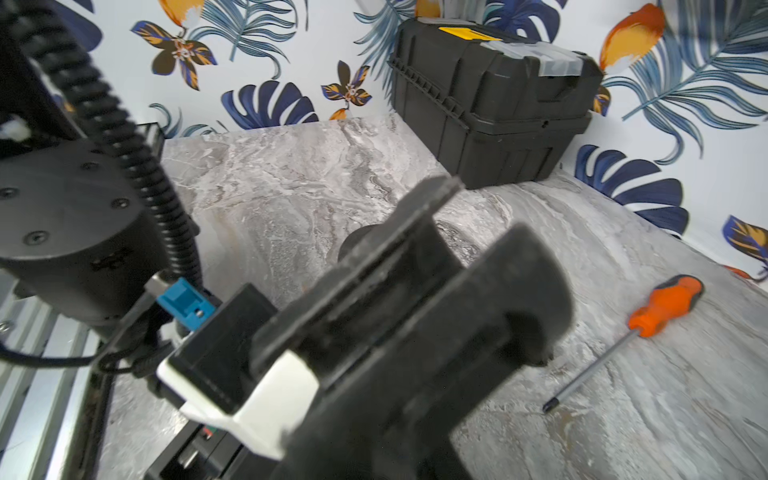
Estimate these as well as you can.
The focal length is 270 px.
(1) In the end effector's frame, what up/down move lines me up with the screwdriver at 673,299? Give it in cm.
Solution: down: 9.6 centimeters
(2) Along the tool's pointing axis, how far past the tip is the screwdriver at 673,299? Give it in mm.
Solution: about 167 millimeters
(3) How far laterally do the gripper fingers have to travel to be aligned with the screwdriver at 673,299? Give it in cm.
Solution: right: 31.9 centimeters
